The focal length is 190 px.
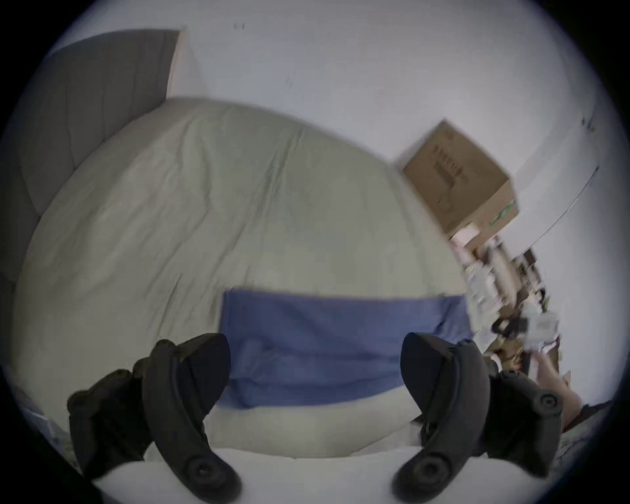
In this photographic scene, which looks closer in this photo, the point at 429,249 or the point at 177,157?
the point at 177,157

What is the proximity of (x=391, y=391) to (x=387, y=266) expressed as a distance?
278mm

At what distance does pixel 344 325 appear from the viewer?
0.29 metres

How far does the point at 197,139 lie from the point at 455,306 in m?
0.92

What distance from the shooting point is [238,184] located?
352 mm

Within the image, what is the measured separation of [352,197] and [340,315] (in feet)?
1.20

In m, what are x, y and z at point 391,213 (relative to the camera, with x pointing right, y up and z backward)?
(0.267, 0.137, -0.609)

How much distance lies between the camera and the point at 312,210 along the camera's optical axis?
16.19 inches

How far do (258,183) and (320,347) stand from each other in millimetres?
344

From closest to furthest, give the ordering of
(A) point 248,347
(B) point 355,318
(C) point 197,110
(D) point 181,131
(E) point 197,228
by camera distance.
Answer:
(A) point 248,347
(E) point 197,228
(B) point 355,318
(D) point 181,131
(C) point 197,110

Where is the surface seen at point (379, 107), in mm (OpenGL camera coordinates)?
(353, 802, -786)

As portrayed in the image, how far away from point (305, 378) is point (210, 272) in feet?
0.66

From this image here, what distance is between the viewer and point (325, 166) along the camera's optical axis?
1.882 feet

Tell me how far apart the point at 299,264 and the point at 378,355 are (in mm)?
216

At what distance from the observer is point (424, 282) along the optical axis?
1.576 feet

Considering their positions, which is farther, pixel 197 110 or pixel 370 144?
pixel 370 144

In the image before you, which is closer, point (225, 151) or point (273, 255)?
point (273, 255)

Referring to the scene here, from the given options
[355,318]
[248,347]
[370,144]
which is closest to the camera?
[248,347]

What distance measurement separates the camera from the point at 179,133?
0.36m

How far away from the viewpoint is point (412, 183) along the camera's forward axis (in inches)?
42.52

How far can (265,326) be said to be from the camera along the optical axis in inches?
9.29

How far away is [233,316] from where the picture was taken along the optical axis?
22.4 cm

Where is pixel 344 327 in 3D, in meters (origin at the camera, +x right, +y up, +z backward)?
(0.047, -0.123, -0.290)
